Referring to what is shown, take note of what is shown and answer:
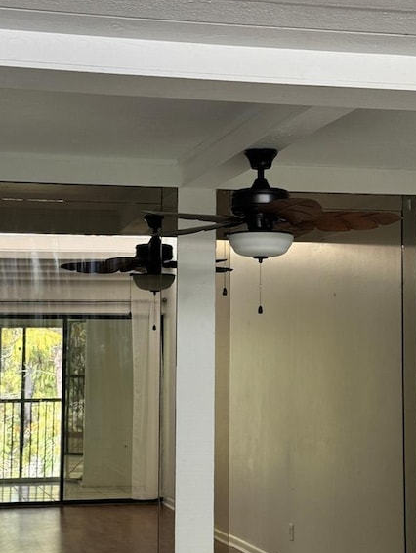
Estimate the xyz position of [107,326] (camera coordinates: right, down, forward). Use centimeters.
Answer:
(-51, 25, 483)

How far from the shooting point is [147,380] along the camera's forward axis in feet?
15.8

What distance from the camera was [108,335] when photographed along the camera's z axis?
15.9 feet

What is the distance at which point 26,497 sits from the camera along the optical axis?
4.70 meters

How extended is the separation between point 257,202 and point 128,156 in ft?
3.41

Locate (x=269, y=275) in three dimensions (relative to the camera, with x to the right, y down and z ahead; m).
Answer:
(0.33, 0.00, 5.11)

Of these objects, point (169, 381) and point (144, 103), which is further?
point (169, 381)

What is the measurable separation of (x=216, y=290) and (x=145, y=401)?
26.5 inches

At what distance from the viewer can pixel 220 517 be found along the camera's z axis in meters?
4.76

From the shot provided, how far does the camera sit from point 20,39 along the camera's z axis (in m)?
2.62

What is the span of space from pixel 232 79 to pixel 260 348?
2.97 m

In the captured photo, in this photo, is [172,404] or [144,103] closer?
[144,103]

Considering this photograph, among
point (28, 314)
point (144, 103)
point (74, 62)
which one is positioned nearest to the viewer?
point (74, 62)

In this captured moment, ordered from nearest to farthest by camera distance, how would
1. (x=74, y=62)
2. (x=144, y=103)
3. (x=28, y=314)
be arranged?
(x=74, y=62)
(x=144, y=103)
(x=28, y=314)

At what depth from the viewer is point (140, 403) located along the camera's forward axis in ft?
15.8

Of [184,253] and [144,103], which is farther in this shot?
[184,253]

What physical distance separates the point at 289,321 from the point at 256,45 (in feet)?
9.89

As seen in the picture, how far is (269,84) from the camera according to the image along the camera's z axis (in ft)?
9.20

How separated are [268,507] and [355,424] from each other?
2.69 ft

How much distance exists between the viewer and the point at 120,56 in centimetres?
269

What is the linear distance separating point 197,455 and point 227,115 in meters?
1.76

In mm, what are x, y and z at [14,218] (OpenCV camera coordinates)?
(-961, -286, 4721)

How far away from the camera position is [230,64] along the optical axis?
277 centimetres
